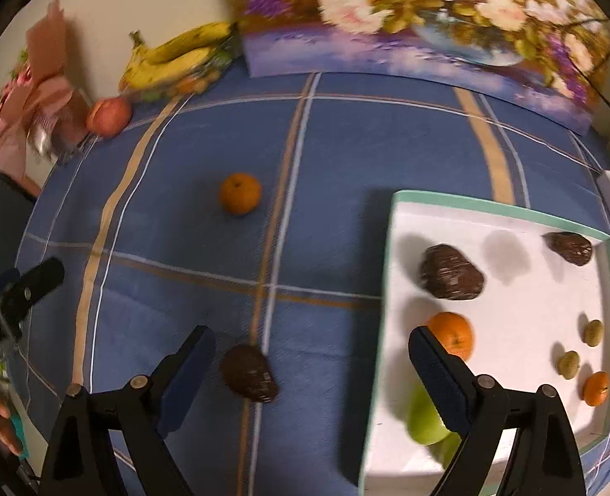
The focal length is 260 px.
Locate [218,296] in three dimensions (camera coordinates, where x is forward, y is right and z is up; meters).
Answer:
(0.193, -0.069, -0.038)

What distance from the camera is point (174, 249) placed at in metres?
0.216

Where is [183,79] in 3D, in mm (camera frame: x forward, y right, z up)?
(295, -185, 258)

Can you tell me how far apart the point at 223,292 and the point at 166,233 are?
0.300 ft

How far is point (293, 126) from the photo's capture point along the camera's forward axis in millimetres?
249

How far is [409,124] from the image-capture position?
231 mm

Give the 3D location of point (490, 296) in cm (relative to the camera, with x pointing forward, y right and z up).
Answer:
(15.9, 14.5, -3.7)

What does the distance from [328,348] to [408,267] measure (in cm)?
8.3

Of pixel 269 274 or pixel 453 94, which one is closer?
pixel 269 274

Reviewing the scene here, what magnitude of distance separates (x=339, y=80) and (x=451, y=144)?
16.5 centimetres

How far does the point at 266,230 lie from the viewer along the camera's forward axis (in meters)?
0.209

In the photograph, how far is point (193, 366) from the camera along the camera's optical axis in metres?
0.083

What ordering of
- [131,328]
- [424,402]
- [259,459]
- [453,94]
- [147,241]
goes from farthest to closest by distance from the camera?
1. [453,94]
2. [147,241]
3. [131,328]
4. [259,459]
5. [424,402]

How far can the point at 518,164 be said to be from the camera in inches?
7.64

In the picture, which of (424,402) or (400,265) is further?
(400,265)

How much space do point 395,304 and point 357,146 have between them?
0.148 m

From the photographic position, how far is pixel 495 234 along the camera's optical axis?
17.7cm

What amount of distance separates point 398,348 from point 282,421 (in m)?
0.097

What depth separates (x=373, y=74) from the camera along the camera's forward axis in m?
0.280

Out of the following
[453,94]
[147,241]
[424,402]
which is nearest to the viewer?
[424,402]

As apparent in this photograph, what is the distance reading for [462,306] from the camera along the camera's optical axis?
0.530 feet

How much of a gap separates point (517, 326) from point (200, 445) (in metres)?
0.274

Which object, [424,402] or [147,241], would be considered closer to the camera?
[424,402]
